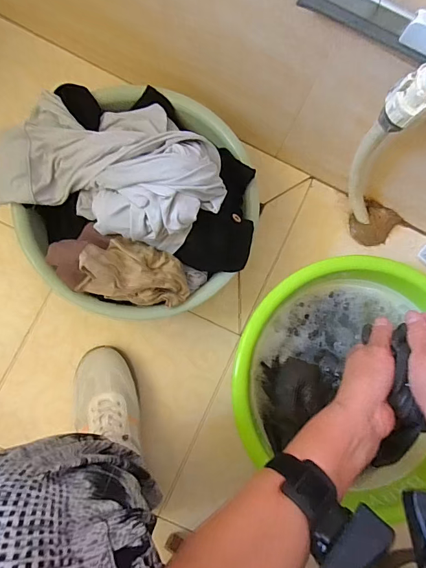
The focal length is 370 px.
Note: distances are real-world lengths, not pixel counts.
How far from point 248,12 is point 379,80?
15.8cm

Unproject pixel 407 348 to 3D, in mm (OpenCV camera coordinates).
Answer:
(200, 67, 374)

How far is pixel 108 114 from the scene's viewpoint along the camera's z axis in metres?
0.51

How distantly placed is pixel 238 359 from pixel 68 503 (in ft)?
1.01

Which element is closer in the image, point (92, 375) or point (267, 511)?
point (267, 511)

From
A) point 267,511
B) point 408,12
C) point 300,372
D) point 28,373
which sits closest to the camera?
point 267,511

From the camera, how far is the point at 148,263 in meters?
0.46

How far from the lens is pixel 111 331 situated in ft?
1.94

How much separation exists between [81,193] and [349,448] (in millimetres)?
421

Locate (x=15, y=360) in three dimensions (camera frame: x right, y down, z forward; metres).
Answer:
(-0.300, 0.117, 0.585)

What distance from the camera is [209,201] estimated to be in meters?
0.43

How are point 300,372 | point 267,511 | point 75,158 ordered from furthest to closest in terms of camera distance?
point 300,372 → point 75,158 → point 267,511

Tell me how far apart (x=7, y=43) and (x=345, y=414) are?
0.75 meters

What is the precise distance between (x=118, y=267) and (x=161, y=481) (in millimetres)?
343

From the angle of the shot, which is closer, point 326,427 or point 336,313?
point 326,427

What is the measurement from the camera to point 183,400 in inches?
23.00

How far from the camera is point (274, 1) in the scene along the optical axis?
37.5cm

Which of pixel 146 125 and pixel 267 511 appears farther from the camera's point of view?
pixel 146 125

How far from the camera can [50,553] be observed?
0.561 ft

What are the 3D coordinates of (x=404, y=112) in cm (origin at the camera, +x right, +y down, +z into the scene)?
(18.3, -16.3, 34.9)

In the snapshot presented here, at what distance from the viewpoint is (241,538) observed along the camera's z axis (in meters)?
0.26

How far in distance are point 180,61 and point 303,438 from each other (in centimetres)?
50.7

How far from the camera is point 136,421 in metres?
0.54
